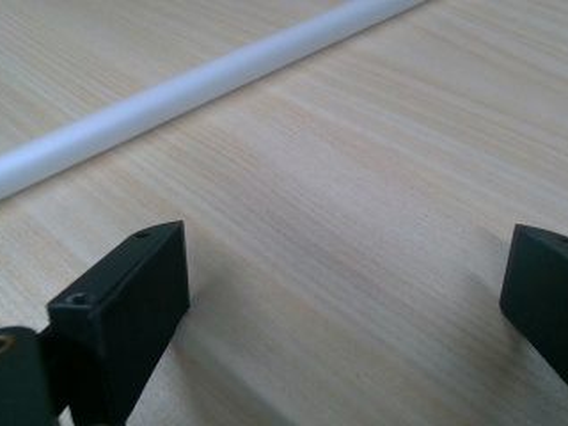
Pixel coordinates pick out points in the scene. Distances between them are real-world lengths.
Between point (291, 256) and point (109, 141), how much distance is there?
72 millimetres

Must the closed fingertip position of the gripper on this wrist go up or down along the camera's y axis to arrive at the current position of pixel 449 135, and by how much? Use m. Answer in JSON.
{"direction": "up", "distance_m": 0.032}

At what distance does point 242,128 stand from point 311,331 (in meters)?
0.070

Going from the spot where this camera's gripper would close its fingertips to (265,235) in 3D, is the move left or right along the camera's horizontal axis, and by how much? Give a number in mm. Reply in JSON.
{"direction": "left", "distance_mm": 21}

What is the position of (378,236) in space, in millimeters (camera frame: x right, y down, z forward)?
(27, 7, 109)

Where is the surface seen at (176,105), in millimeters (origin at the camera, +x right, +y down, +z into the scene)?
(-36, -36, 132)

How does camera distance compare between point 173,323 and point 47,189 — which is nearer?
point 173,323

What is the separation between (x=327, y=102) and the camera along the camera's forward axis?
0.440 ft

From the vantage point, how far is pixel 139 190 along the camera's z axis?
120 mm

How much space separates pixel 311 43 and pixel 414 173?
0.065 m

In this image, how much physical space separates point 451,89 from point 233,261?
98 mm

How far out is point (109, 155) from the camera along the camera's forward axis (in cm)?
12.8

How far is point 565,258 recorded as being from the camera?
0.066m

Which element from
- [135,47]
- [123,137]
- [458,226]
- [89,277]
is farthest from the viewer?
[135,47]

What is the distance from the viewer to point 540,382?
0.288 ft

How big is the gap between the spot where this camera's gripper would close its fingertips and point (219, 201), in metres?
0.036

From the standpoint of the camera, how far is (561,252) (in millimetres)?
67

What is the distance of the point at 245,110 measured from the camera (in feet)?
0.439

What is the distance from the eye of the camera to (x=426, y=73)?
139mm

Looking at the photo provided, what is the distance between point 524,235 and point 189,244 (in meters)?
0.083

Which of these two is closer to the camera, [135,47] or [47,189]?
[47,189]

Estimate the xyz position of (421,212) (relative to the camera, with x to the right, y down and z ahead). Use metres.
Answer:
(0.041, 0.000, 0.112)

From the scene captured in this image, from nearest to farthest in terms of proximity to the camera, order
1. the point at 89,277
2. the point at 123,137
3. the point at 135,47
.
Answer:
the point at 89,277 → the point at 123,137 → the point at 135,47

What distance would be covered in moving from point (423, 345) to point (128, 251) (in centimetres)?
7.1

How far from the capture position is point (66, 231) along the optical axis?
4.51 inches

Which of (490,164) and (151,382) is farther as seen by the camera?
(490,164)

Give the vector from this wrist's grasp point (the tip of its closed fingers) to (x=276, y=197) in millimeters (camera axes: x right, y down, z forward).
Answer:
(-18, -11, 5)
